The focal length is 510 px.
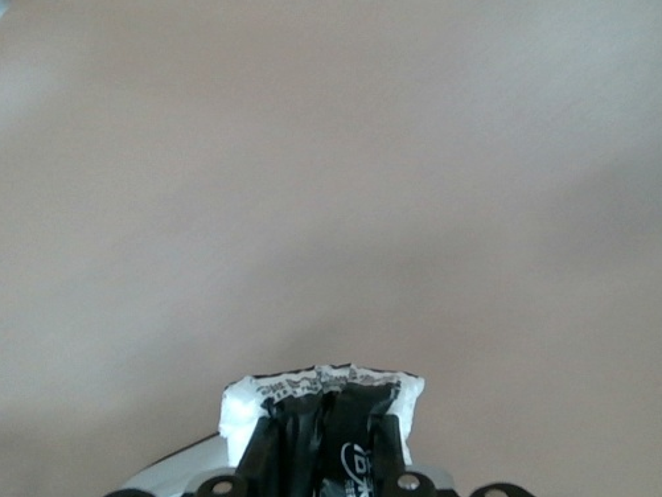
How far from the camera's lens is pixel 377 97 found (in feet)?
1.210

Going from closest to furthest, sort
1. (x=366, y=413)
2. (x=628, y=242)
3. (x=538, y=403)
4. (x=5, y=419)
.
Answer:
(x=366, y=413), (x=628, y=242), (x=538, y=403), (x=5, y=419)

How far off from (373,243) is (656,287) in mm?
203

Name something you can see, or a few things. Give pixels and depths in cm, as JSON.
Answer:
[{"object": "wrapper", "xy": [324, 402], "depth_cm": 15.4}]

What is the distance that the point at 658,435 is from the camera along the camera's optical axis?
35.8 centimetres

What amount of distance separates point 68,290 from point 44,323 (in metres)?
0.041

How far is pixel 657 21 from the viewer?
1.049 feet

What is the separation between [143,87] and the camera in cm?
40.9

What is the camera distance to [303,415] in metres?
0.149

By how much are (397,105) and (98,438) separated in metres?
0.388

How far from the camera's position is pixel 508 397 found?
379mm

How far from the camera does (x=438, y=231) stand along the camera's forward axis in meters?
0.373

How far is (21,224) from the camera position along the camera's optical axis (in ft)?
1.483

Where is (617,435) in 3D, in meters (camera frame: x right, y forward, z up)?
(0.214, 0.364, -0.139)

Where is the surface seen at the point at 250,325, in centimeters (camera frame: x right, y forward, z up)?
(-6.5, 41.7, -6.2)

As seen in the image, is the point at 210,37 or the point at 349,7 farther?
the point at 210,37

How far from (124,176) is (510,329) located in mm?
327

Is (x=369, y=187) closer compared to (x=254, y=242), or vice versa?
(x=369, y=187)
